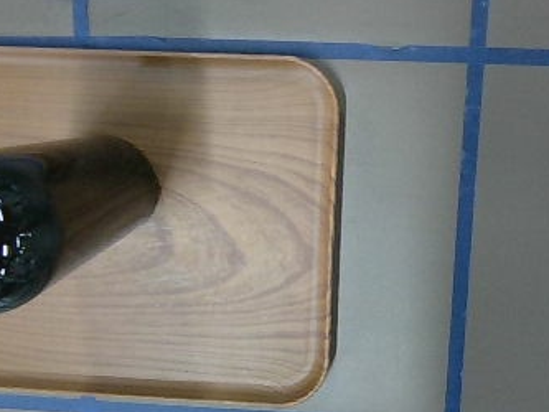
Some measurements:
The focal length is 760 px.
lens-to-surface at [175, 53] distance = 46.8 cm
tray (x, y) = [253, 284]
